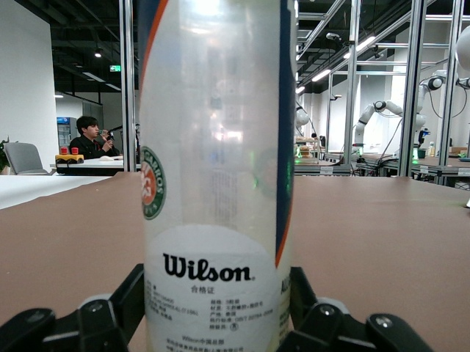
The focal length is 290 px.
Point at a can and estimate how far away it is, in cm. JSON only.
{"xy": [217, 64], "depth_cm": 10.2}
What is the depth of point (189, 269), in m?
0.112
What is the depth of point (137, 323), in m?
0.136
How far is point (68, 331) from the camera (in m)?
0.102
